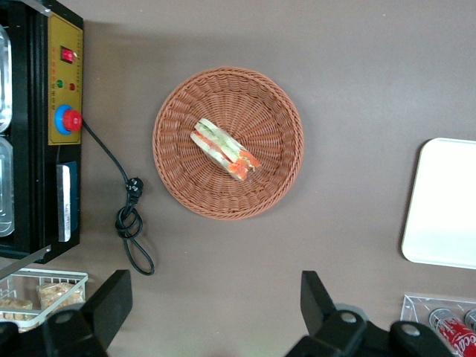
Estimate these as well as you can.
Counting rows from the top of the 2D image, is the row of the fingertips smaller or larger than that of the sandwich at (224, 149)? Larger.
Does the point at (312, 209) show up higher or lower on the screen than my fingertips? Higher.
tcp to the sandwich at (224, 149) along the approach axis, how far 35.2 cm.
